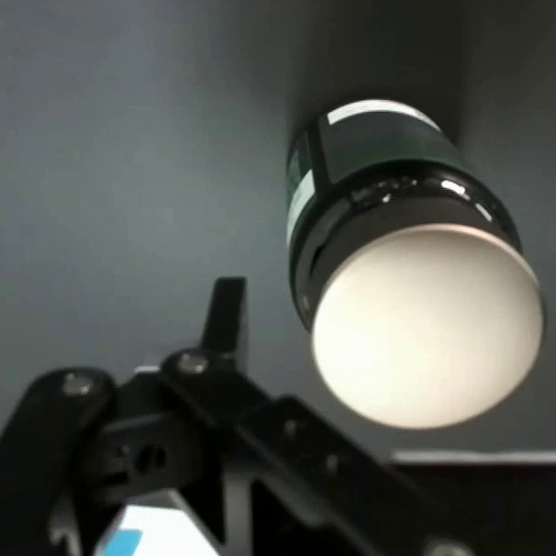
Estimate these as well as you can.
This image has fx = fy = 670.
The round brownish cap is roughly 53 mm across.
